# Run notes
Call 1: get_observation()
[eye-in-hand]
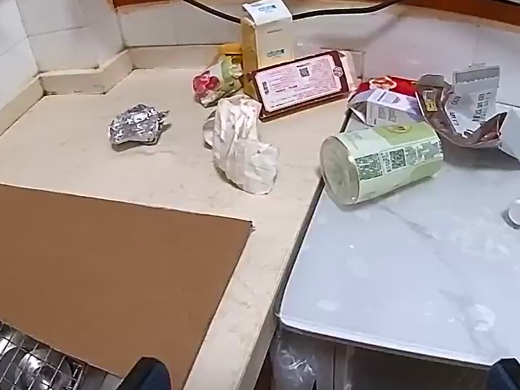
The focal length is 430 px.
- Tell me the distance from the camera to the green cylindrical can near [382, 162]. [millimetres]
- Depth: 360mm.
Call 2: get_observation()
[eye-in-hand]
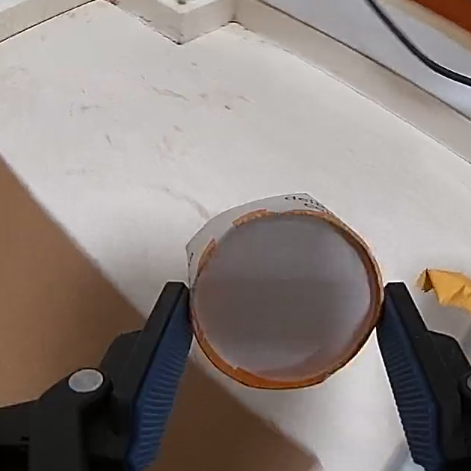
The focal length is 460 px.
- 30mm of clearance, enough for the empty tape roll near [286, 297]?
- no
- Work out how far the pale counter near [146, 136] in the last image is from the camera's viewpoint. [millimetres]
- Roughly 376mm.
